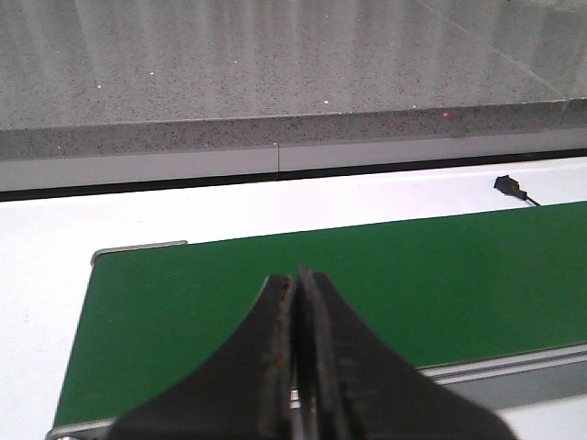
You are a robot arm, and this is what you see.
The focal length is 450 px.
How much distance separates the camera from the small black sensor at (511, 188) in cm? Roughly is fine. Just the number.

58

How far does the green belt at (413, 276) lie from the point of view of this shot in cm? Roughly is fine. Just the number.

37

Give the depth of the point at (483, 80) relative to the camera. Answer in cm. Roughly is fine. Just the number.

63

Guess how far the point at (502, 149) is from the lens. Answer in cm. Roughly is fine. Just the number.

64

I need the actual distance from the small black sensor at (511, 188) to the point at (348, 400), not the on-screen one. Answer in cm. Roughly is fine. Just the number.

58

